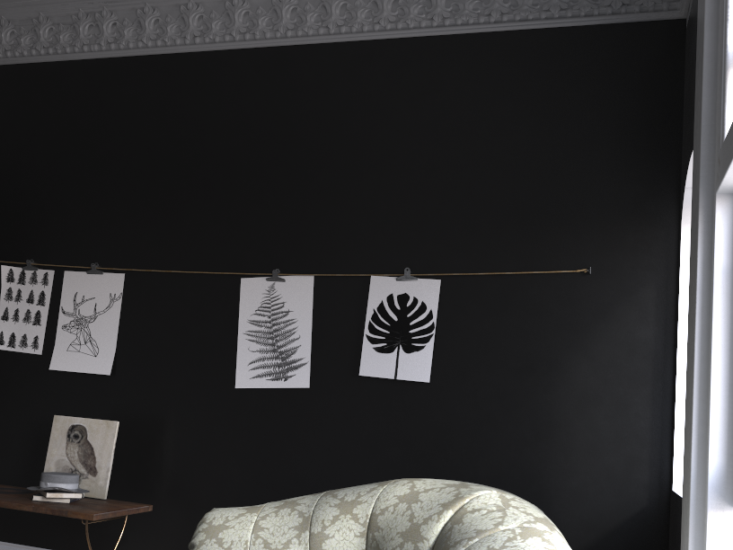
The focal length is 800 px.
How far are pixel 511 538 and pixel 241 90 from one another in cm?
375

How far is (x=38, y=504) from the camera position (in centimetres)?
399

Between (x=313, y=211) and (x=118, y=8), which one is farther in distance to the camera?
(x=118, y=8)

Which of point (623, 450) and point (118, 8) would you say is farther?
point (118, 8)

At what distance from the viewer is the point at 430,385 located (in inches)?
170

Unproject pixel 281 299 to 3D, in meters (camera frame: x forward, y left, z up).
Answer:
(4.66, 0.50, -0.15)

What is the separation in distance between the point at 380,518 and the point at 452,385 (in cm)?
197

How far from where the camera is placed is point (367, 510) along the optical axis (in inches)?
96.1

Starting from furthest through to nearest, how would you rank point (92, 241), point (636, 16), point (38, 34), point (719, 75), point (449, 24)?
point (38, 34) → point (92, 241) → point (449, 24) → point (636, 16) → point (719, 75)

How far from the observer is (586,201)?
14.1 feet

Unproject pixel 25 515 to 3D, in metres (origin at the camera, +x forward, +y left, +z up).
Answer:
(4.86, 2.14, -1.51)

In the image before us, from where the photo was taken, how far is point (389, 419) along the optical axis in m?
4.35

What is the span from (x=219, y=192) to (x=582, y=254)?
86.1 inches

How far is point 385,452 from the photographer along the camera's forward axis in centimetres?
432

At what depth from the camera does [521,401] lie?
13.7ft

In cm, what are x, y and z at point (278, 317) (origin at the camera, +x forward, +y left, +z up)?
(464, 52, -25)

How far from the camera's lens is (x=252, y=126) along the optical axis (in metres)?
4.93

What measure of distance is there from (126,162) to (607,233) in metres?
3.00

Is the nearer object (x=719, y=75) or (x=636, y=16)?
(x=719, y=75)

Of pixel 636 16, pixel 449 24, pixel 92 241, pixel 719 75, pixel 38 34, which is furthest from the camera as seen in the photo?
pixel 38 34

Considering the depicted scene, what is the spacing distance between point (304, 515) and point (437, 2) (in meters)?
3.21

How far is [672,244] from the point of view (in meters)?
4.12

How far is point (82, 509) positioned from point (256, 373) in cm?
120
